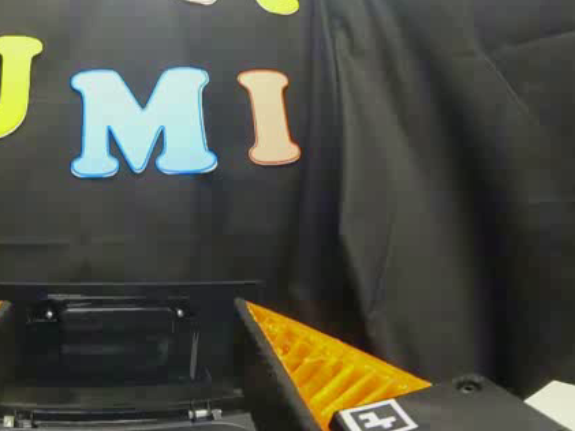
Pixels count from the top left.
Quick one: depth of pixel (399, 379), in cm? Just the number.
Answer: 12
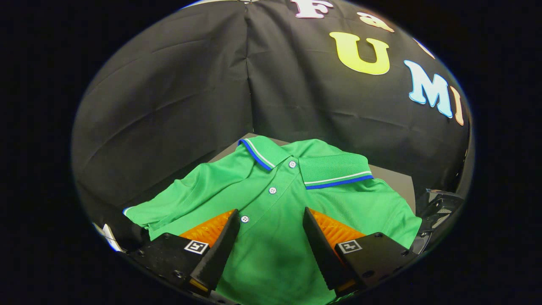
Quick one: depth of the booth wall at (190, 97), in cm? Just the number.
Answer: 48
